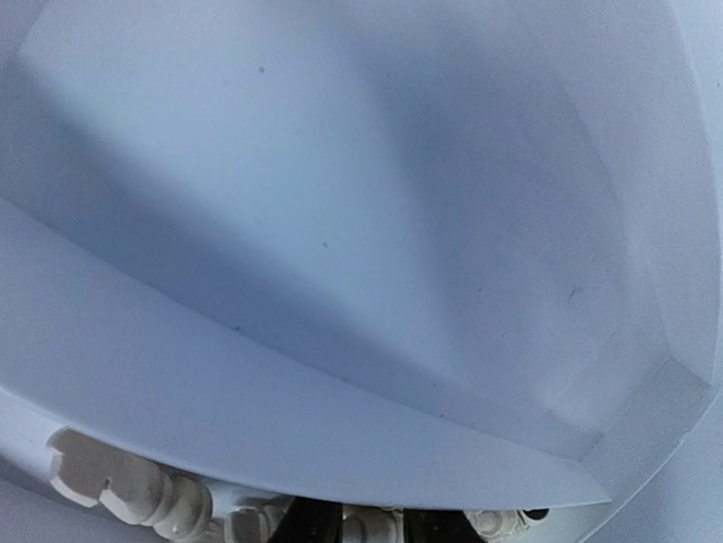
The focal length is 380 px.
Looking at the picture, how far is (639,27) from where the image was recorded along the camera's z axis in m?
0.066

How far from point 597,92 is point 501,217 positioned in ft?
0.126

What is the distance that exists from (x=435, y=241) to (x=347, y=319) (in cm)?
2.2

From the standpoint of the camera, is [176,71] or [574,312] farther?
[574,312]

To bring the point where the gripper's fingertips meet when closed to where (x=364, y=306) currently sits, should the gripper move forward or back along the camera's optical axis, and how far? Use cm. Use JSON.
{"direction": "back", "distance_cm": 1.9}

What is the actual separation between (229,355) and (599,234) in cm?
9.4

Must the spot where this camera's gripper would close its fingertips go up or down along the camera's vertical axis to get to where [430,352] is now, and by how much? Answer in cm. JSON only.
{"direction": "up", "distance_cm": 3.6}

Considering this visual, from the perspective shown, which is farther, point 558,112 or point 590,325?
point 590,325

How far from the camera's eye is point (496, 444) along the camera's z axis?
0.110 m

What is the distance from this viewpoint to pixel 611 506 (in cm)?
14.5

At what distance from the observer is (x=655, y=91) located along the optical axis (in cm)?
7.6

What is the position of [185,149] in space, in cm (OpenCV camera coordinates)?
(-2.6, -1.7, 5.0)

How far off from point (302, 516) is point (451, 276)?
0.057 m

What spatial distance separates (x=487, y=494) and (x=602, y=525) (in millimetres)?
143

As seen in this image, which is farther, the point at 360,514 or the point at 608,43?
the point at 360,514

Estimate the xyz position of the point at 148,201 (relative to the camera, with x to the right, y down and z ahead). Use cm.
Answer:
(-3.3, -1.0, 5.1)

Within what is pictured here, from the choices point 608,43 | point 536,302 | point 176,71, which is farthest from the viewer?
point 536,302

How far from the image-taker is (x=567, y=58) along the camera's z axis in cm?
6.3

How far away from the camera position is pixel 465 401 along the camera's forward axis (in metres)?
0.099

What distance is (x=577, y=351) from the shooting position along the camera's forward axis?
112mm

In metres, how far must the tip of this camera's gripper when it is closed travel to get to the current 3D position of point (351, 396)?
0.033

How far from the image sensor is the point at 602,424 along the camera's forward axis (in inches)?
6.31

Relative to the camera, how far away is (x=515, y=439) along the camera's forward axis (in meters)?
0.123

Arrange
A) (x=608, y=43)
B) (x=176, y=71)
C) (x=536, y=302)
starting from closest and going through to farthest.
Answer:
(x=176, y=71) → (x=608, y=43) → (x=536, y=302)

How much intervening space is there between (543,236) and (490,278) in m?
0.017

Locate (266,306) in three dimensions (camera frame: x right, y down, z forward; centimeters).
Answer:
(-1.8, 0.6, 6.5)

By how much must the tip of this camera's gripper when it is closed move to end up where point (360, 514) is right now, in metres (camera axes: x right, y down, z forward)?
(-0.003, 0.015, 0.002)
